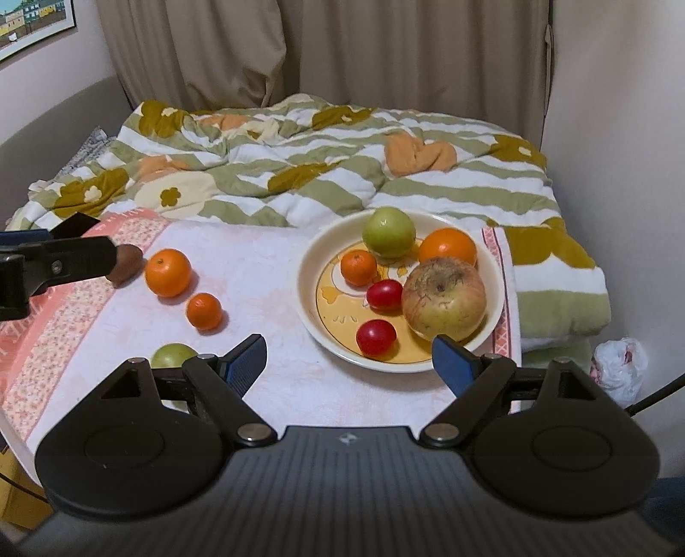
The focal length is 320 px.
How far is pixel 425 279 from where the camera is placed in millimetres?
251

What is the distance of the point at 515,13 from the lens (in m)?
0.836

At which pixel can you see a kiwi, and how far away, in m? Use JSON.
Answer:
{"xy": [126, 264], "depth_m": 0.345}

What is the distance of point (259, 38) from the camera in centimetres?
105.6

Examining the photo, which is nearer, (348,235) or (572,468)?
(572,468)

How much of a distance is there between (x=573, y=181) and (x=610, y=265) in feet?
1.153

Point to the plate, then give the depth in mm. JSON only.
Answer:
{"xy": [312, 261], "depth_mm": 328}

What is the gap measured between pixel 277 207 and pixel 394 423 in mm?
550

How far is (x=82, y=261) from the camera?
0.117 meters

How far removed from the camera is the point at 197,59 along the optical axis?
1152 mm

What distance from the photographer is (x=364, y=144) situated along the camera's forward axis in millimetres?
934

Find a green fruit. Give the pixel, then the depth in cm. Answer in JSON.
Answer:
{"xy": [173, 355], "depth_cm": 23.1}

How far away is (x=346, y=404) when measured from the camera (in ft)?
0.795

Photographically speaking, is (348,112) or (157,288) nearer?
(157,288)

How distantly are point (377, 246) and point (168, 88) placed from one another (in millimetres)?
1645

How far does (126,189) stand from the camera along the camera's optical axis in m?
0.909

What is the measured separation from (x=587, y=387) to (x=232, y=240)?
1.311 feet

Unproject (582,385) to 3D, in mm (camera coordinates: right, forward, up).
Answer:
(65, 65, -33)

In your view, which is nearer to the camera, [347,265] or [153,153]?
[347,265]

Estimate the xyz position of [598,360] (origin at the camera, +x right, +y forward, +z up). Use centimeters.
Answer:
(53.5, 49.9, -20.4)
